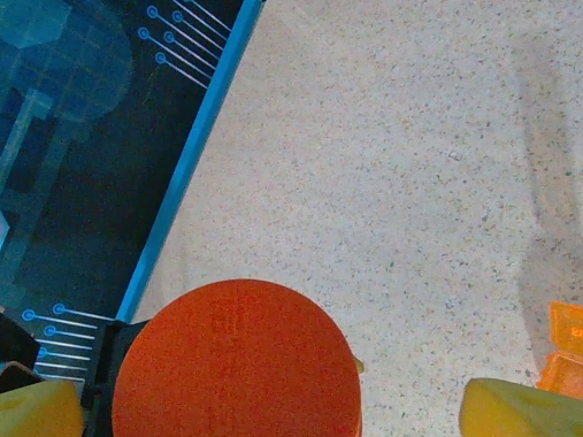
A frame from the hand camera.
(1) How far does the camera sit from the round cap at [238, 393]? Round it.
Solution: About 8 cm.
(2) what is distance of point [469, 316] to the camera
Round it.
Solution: The camera is 34 cm from point [469, 316].
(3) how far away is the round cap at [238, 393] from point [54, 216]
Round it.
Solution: Looks like 67 cm.
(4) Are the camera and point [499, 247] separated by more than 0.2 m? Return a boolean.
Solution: True
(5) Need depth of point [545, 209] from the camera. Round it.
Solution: 33 cm.
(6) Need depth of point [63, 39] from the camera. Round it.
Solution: Roughly 62 cm.
